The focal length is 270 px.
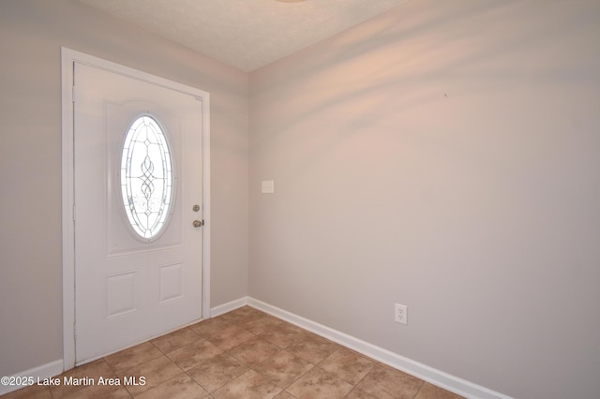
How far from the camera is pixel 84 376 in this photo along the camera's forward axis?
5.91 feet

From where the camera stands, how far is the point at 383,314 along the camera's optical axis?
6.63 feet

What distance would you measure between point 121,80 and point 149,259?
4.83 feet

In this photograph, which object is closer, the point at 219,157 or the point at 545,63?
the point at 545,63

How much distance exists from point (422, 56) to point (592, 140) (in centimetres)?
105

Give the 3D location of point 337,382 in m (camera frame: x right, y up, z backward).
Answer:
(0.24, -1.21, -1.77)

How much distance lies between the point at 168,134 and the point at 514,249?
2.66 meters

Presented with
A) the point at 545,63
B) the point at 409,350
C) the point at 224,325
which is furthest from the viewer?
the point at 224,325

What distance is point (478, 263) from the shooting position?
163cm

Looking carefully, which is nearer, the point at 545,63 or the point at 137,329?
the point at 545,63

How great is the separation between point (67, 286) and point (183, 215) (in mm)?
934

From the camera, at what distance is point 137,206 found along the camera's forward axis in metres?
2.18

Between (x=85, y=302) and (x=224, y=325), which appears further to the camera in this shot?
(x=224, y=325)

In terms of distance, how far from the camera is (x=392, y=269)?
198 centimetres

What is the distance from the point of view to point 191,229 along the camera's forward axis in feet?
8.38

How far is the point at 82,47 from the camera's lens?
1921 mm

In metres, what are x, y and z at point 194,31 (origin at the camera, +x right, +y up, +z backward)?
(-0.88, 1.40, -2.23)

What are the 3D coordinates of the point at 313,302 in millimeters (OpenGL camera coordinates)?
(125, -956, -2465)

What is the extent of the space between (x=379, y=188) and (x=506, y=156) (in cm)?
78

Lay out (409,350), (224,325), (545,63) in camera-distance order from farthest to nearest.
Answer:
1. (224,325)
2. (409,350)
3. (545,63)

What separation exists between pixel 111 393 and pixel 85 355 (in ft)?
1.58

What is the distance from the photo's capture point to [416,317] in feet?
6.12

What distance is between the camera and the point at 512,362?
1.52m
